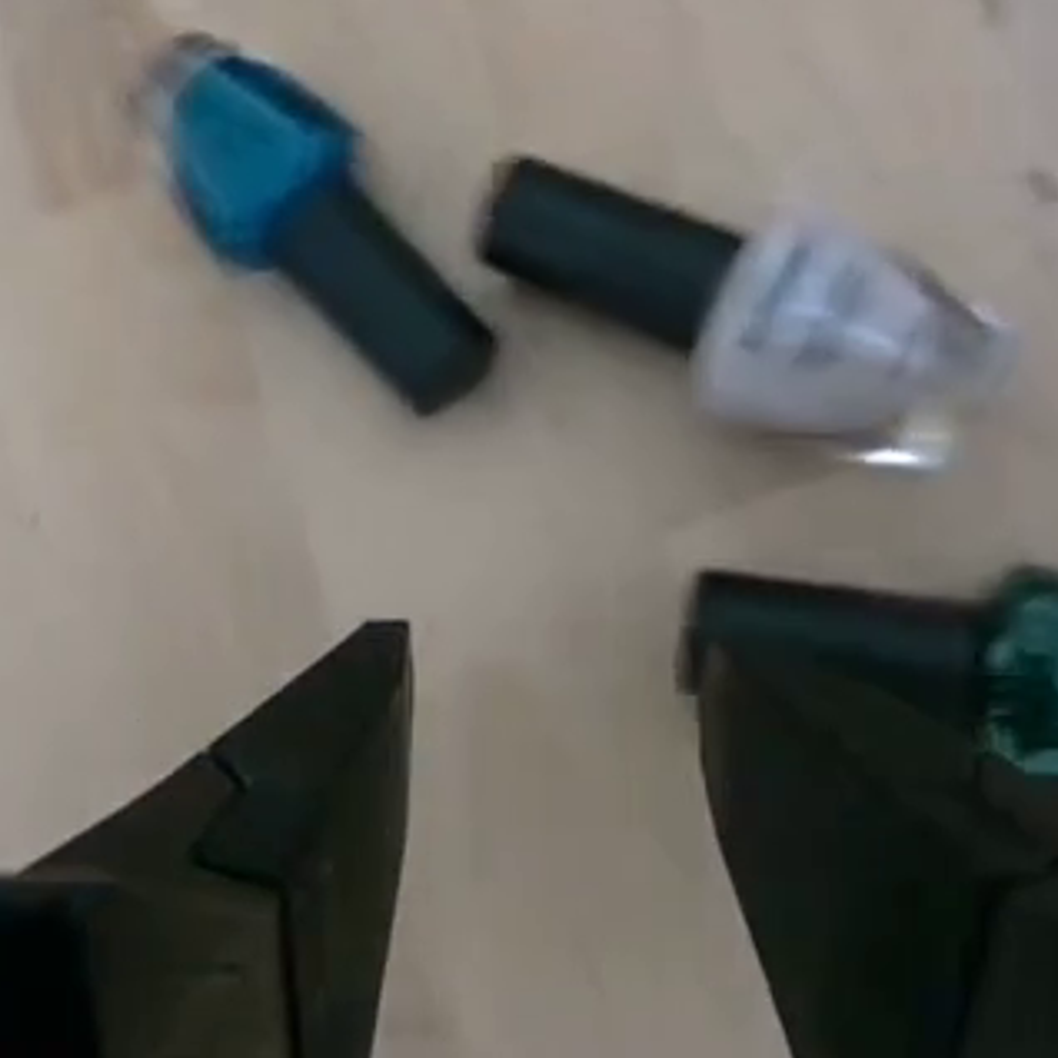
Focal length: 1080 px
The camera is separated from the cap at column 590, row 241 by 13.1 centimetres.
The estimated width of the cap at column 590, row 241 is 1.4 centimetres.
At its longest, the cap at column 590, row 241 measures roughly 3.0 centimetres.
